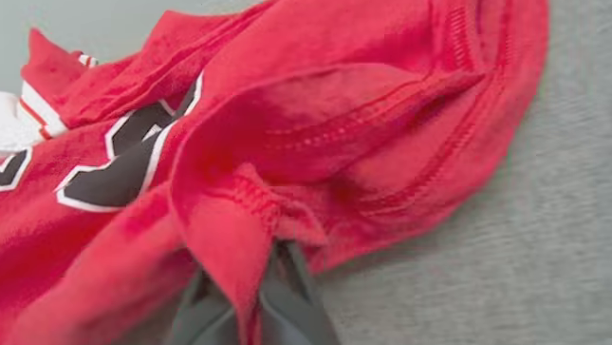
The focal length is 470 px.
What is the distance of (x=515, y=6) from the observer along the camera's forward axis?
0.192 m

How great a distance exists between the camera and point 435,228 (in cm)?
16.0

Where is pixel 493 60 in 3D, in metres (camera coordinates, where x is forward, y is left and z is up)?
(0.178, -0.065, 0.039)

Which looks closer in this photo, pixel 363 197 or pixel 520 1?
pixel 363 197

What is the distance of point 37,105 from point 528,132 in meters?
0.251

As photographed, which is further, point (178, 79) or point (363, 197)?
point (178, 79)

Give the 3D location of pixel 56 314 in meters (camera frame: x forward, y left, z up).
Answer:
(0.130, 0.075, -0.043)

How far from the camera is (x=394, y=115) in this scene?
0.493 feet

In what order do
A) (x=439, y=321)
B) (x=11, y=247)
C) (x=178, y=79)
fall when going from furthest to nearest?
(x=178, y=79)
(x=11, y=247)
(x=439, y=321)

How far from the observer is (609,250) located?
140 millimetres

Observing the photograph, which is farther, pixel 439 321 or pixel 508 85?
pixel 508 85

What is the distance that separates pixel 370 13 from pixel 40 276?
0.553 feet

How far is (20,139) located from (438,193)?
0.218 m

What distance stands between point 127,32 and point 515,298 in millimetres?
714

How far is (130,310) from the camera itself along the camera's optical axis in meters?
0.136

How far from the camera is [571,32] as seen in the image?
7.59 inches

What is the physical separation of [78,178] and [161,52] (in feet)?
0.326

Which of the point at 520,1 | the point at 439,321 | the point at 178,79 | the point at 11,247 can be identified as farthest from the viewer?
the point at 178,79

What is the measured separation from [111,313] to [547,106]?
0.160 meters

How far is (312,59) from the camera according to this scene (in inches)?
7.11

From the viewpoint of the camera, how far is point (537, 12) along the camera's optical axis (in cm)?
19.0

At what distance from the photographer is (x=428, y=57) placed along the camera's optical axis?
18.8 centimetres

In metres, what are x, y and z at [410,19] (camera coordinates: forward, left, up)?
(0.190, -0.039, 0.058)
